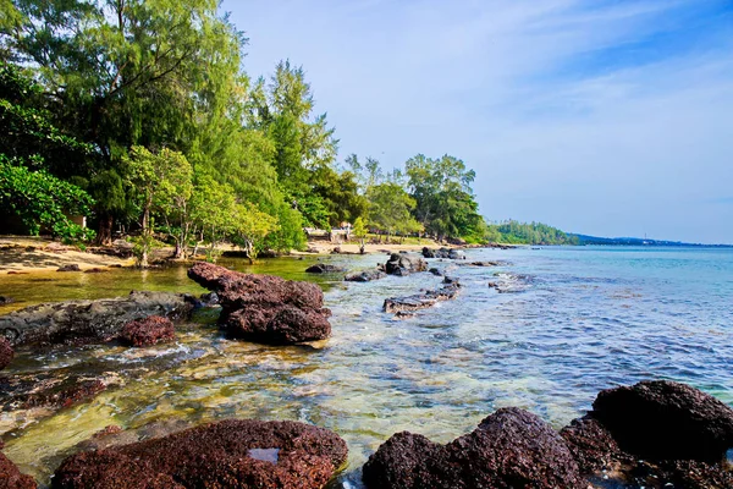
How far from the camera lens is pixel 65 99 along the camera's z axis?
69.4ft

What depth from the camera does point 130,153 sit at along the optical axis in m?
22.9

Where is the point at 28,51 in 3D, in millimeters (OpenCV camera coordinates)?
(-17428, -9927, 20797)

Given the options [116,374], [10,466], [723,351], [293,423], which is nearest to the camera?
[10,466]

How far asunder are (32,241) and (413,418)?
26991 millimetres

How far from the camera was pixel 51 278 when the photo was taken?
624 inches

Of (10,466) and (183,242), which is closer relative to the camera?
(10,466)

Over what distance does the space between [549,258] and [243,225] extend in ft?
165

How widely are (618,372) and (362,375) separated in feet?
15.3

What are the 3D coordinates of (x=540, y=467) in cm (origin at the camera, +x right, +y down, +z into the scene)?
(148, 189, 342)

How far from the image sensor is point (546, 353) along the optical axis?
27.6 ft

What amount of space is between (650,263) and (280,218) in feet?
157

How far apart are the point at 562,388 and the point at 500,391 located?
1.07 meters

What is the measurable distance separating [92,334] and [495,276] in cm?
2388

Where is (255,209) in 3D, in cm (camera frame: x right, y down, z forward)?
(-792, -250, 2889)

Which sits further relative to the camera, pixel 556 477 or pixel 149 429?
pixel 149 429

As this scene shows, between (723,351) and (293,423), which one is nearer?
(293,423)

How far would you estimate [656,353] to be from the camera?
8.57 m

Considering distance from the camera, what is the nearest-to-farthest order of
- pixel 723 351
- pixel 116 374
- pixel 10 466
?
1. pixel 10 466
2. pixel 116 374
3. pixel 723 351

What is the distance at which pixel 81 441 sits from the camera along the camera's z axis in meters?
4.13

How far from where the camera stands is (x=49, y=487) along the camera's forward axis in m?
3.36

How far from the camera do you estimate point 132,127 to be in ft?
76.7

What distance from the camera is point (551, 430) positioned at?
3.97 meters
